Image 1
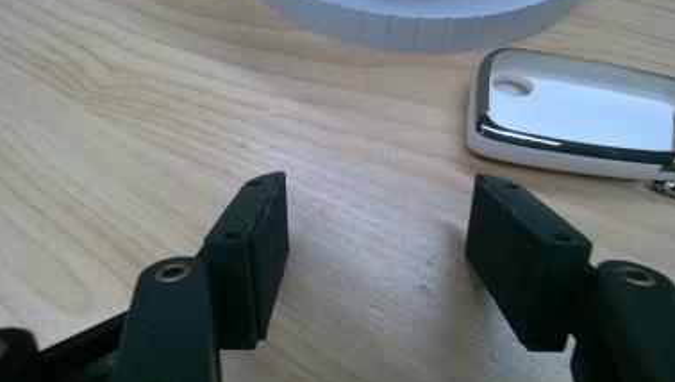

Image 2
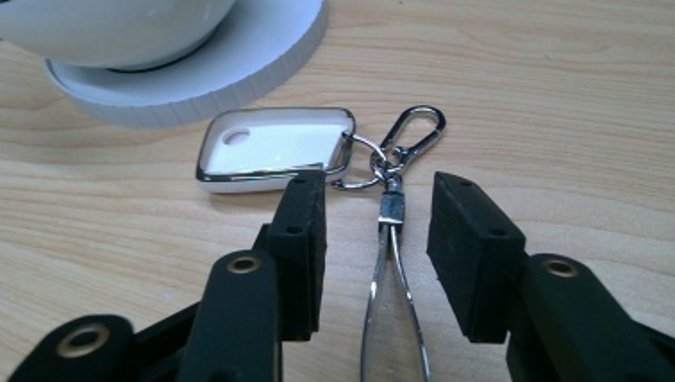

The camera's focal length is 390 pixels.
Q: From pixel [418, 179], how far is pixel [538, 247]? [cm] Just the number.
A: 5.4
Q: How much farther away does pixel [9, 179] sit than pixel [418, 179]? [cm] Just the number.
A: 2.5
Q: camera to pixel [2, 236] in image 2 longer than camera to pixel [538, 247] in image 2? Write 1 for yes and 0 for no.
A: 1
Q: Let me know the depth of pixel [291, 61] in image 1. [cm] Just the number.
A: 14.5
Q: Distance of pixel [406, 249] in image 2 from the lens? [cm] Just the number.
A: 15.0
